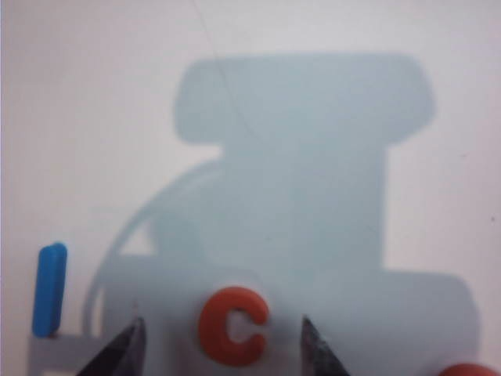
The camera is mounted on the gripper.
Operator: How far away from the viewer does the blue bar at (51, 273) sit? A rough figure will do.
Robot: 12 cm
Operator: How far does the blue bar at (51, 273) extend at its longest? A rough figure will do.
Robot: 3 cm
